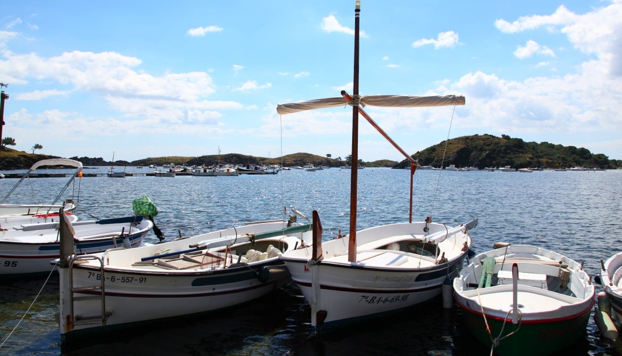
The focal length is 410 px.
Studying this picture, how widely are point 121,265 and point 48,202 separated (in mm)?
44997

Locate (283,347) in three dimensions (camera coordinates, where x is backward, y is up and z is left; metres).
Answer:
(-9.97, -4.14, 0.67)

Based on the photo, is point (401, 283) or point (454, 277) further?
point (454, 277)

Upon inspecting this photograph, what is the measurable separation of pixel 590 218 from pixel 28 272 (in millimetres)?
37347

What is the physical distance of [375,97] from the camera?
11.1m

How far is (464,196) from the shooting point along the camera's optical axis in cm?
5672

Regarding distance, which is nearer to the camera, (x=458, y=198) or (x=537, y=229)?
(x=537, y=229)

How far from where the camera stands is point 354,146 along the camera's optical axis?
35.4 feet

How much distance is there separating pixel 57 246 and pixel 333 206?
3205 centimetres

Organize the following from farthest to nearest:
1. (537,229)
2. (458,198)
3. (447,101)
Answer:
(458,198) → (537,229) → (447,101)

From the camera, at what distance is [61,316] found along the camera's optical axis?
9.65 meters

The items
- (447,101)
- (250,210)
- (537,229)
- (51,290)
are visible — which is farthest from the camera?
(250,210)

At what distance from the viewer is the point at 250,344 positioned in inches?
399

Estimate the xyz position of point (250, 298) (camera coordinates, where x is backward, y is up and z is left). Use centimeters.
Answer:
(-1268, -373, 188)

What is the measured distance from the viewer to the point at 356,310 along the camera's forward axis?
35.1 feet

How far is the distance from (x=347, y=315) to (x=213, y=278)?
3.76 metres

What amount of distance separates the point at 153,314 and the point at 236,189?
2475 inches

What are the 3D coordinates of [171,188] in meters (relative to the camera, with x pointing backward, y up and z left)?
(-73.00, -1.89, 24.89)

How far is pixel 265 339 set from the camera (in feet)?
34.2

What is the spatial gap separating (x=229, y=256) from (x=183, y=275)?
2.81m

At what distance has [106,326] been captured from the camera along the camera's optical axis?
10141mm

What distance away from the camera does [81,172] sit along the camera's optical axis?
21.0 metres
